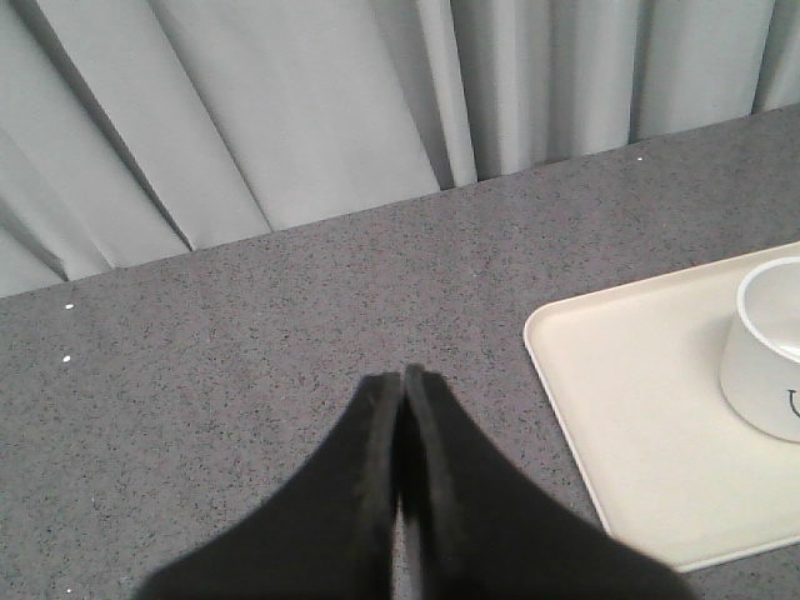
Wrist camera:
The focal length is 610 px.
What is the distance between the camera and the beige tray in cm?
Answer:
~46.2 cm
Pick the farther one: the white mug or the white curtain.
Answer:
The white curtain
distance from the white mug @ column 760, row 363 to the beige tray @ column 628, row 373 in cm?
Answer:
~10.4 cm
